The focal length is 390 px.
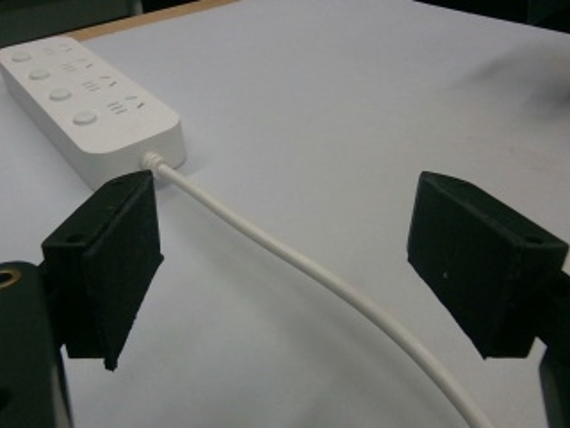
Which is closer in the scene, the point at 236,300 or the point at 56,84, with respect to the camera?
the point at 236,300

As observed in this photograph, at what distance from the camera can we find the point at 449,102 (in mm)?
356

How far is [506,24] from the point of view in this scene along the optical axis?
0.519 metres

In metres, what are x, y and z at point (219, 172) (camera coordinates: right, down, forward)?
(-0.045, -0.029, 0.264)

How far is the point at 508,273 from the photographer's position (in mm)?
79

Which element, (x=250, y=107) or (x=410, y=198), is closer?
(x=410, y=198)

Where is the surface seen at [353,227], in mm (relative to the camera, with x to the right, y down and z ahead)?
(40, 8, 232)

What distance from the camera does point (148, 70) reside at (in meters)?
0.375

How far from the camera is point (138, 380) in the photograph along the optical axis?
157 millimetres

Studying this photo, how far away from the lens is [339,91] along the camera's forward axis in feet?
1.188

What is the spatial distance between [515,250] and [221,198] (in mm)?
187

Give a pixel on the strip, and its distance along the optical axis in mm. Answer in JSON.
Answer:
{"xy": [89, 107], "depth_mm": 251}

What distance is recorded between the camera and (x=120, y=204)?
87mm

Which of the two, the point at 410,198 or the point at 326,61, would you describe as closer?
the point at 410,198

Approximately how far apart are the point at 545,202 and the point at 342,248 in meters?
0.144

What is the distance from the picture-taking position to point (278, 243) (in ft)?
0.596

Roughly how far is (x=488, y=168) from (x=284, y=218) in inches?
6.19

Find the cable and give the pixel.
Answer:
(300,263)
